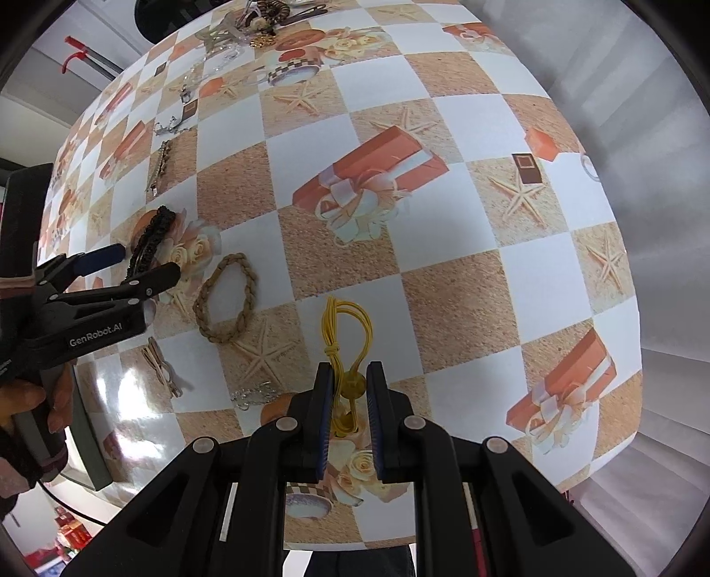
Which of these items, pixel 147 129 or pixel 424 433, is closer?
pixel 424 433

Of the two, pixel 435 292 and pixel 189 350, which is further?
pixel 189 350

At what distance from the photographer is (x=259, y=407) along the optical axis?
0.560ft

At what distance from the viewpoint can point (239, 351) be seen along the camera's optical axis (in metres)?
0.174

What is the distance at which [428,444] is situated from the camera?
63mm

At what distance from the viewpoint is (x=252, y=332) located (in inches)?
6.79

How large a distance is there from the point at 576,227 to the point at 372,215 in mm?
153

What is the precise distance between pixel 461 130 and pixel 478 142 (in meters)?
0.015

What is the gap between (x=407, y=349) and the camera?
0.520ft

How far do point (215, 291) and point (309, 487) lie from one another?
0.156m

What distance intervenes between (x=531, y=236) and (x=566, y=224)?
3.6cm

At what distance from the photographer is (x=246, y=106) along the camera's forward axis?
0.182 m

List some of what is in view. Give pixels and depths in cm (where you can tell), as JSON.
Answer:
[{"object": "tan braided bracelet", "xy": [250, 284]}, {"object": "clip", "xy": [150, 239], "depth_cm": 18.2}, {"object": "small chain", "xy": [255, 394]}, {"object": "yellow cord", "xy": [332, 350]}]

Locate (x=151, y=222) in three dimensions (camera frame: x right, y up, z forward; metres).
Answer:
(-0.168, 0.068, 0.182)

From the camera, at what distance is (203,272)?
180 millimetres

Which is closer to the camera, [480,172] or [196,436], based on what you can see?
[480,172]

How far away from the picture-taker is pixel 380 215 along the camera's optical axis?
0.536 feet

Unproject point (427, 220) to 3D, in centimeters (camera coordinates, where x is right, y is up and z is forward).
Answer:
(5.0, 5.1, 15.9)
